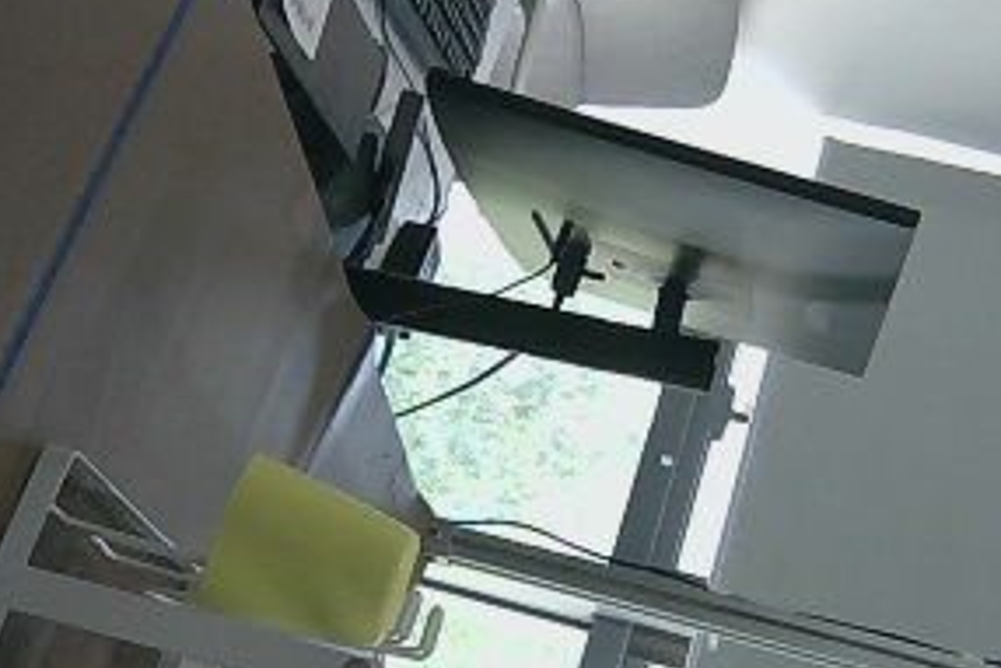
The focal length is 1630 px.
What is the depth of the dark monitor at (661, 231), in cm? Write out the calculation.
True span ≈ 31.2 cm
Endpoints: (460, 173), (887, 297)
Span in the image = √((887 - 460)² + (297 - 173)²) = 445 px
Depth = focal length × true span / span in the image = 1630 × 31.2 / 445 = 114.3 cm
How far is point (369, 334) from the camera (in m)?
1.15
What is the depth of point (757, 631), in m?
1.40
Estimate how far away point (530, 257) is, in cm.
132.7
